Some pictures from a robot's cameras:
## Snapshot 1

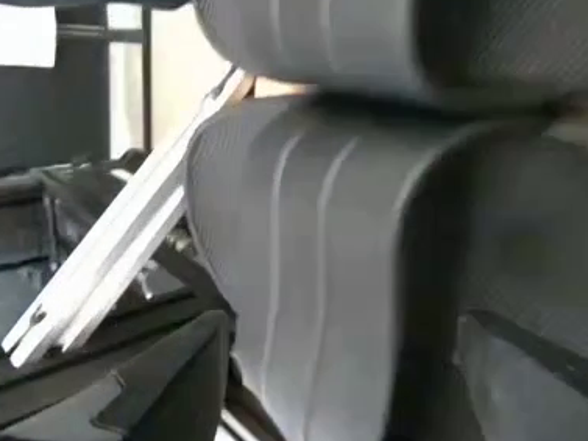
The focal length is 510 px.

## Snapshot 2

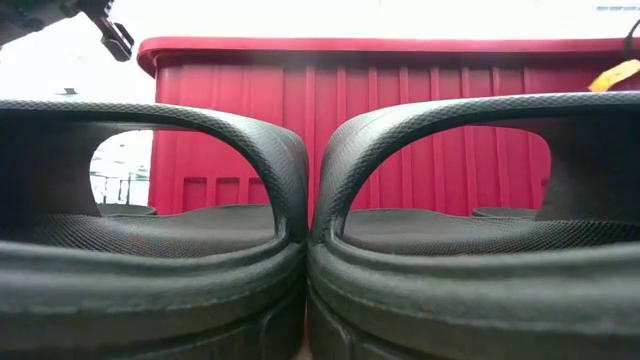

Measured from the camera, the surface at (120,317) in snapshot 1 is 21.1 cm away.
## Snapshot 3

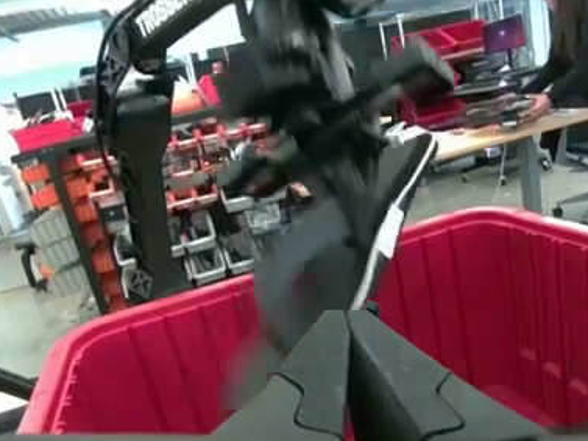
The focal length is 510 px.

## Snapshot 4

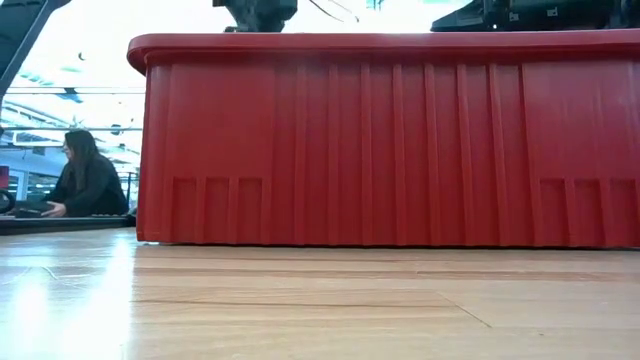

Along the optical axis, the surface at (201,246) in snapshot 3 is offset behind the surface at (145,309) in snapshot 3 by 174.2 cm.
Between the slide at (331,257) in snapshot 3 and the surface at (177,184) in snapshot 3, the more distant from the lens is the surface at (177,184) in snapshot 3.
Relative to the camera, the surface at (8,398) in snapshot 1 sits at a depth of 18.1 cm.
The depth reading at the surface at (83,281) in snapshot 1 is 20.2 cm.
